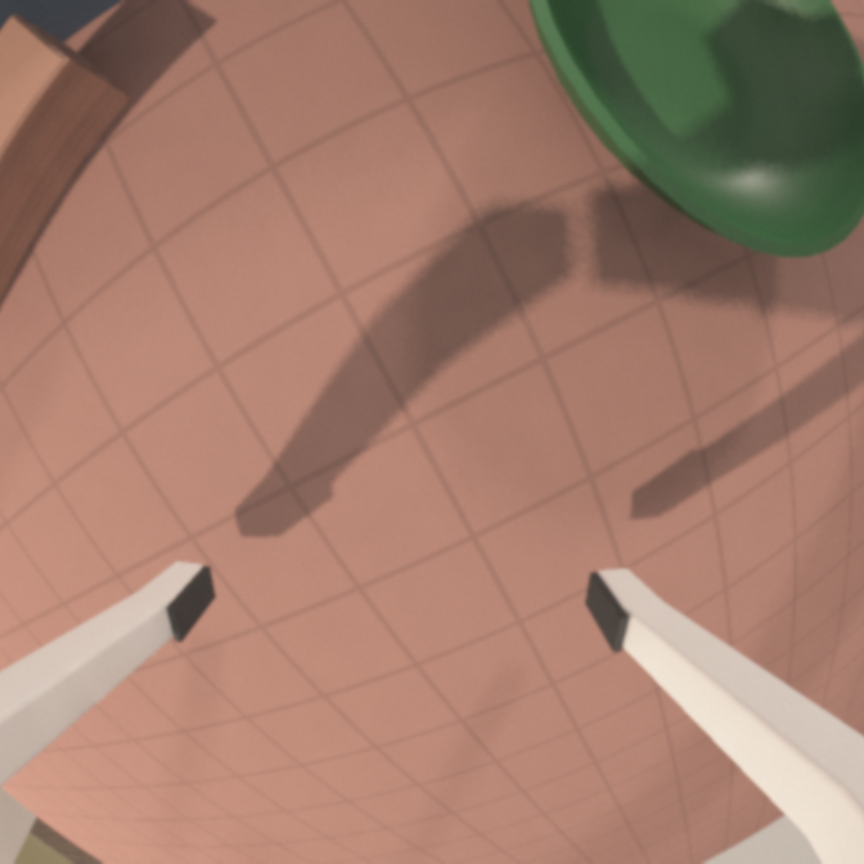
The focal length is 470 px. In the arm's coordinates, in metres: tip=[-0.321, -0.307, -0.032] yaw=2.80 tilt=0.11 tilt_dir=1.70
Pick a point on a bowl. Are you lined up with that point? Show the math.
Bowl: at (726, 110)
Where the gripper would land: (396, 549)
Offset right in the picture ~ 0.088 m
Offset up in the picture ~ 0.125 m
Picture right, in the arm's axes = (cos(yaw), sin(yaw)) = (cos(2.80), sin(2.80)) = (-0.942, 0.335)
Picture up, in the arm's axes = (-sin(yaw), cos(yaw)) = (-0.335, -0.942)
Move = offset right * picture right + offset up * picture up = 0.088 * (-0.942, 0.335) + 0.125 * (-0.335, -0.942) = (-0.125, -0.088) m
Target = tip + move = (-0.321, -0.307) + (-0.125, -0.088) = (-0.446, -0.395) m
Distance to move = sqrt((-0.125)**2 + (-0.088)**2) = 0.153 m
Lined up (within 0.02 m)? 0.153 >= 0.02, so no
